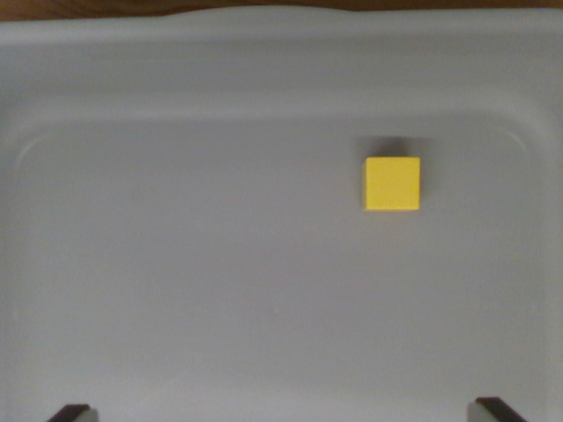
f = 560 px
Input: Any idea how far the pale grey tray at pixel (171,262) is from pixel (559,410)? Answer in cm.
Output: About 37.1 cm.
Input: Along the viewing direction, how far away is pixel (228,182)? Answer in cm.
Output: About 51.6 cm.
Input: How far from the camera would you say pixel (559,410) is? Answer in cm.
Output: About 50.4 cm.
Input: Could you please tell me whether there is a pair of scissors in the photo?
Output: No, there is no pair of scissors in view.
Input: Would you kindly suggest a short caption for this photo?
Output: Yellow block in a grey tray
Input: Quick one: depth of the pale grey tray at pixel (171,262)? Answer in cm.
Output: About 51.8 cm.
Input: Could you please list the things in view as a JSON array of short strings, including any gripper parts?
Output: ["yellow block", "grey tray", "brown wood-look surface", "two dark gripper fingertips"]
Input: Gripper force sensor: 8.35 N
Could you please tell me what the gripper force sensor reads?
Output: The gripper force sensor reads 8.35 N.
